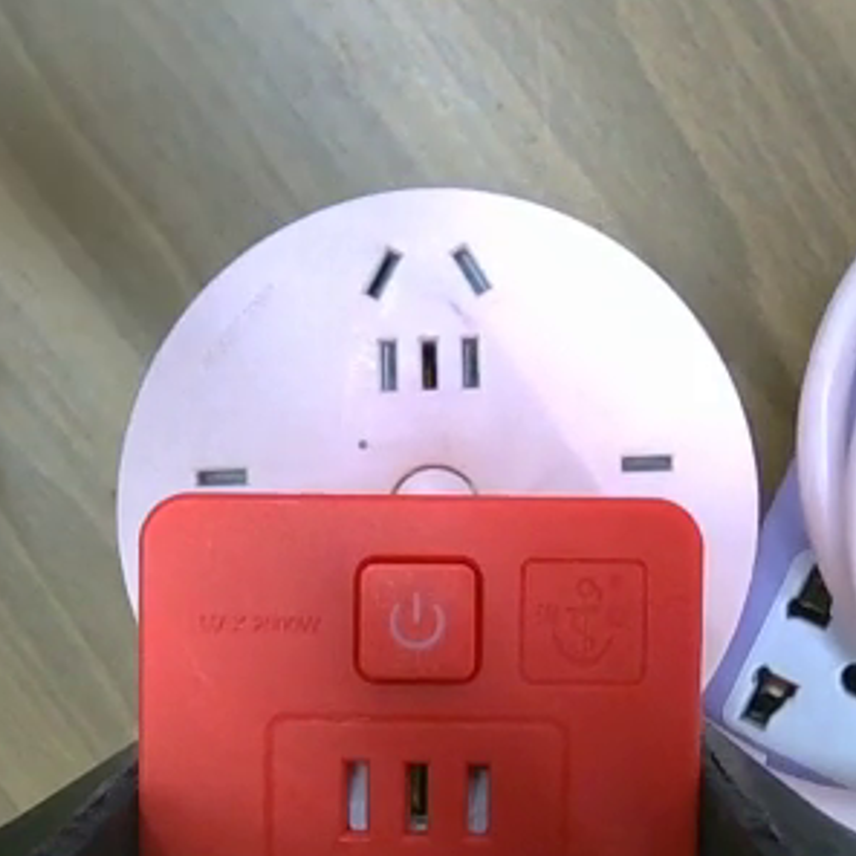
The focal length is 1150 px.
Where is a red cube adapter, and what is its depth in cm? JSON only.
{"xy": [420, 707], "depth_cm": 11.7}
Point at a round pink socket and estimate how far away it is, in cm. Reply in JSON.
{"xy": [426, 339], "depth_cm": 17.5}
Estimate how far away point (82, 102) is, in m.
0.21
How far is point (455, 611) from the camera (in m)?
0.12
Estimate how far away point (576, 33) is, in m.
0.20
